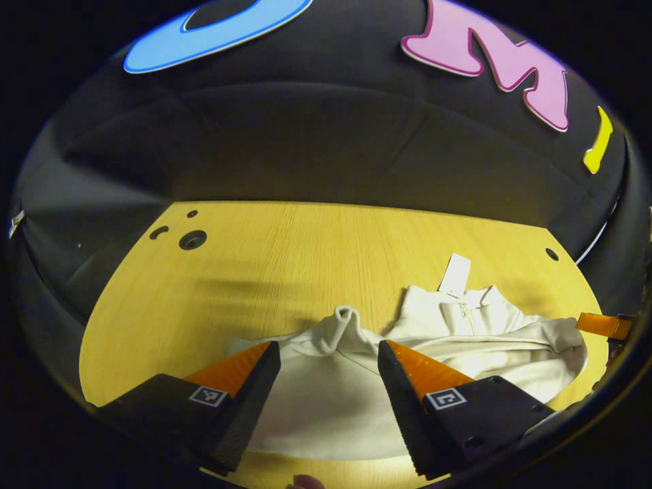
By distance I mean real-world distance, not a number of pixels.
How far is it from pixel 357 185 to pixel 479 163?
0.22 metres

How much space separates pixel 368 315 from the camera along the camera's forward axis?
0.24 m

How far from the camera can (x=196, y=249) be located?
12.21 inches

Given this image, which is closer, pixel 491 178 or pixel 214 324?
pixel 214 324

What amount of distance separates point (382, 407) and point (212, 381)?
0.522 feet

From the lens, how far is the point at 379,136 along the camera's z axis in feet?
0.87

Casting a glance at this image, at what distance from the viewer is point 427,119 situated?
0.757 feet

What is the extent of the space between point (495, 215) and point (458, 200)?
0.481 ft

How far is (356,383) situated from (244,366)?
123 mm

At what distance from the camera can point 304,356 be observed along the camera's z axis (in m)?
0.19

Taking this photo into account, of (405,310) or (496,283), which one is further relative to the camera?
(496,283)

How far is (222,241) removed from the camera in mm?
328

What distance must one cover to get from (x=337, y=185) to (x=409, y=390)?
34.1cm

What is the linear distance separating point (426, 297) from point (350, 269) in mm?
113

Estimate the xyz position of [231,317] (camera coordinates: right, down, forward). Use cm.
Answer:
(-11.4, 9.8, 23.1)

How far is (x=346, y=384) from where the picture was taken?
0.17 meters

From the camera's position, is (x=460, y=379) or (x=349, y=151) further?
(x=349, y=151)

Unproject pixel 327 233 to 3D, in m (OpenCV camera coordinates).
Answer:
(0.002, -0.021, 0.355)

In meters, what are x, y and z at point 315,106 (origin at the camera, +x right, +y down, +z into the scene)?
(-0.014, -0.199, 0.226)

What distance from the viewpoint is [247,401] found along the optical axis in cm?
6.8

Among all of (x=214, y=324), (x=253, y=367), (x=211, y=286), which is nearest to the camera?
(x=253, y=367)

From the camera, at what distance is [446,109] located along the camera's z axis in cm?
20.9

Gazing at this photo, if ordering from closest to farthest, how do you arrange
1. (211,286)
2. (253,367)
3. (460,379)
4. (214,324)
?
(460,379)
(253,367)
(214,324)
(211,286)
